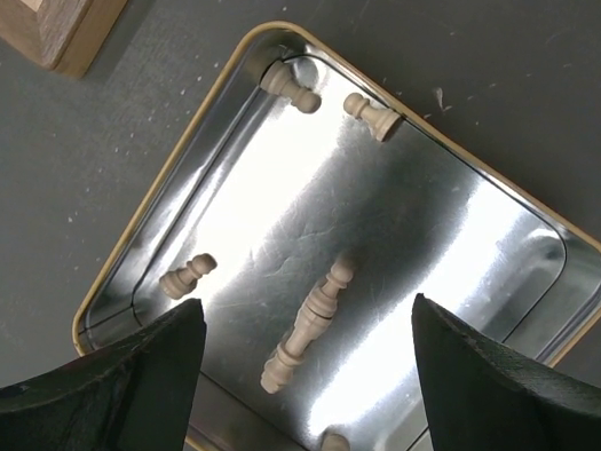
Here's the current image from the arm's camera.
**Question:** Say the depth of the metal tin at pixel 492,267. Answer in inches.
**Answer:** 9.0

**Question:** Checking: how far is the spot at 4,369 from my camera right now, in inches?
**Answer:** 11.5

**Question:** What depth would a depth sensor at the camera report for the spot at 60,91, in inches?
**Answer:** 10.4

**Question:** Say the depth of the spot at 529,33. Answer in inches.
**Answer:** 8.5

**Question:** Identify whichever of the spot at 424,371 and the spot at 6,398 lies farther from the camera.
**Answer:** spot at 424,371

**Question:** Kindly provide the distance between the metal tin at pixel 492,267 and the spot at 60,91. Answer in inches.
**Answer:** 10.2

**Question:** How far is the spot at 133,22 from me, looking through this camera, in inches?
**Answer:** 9.9

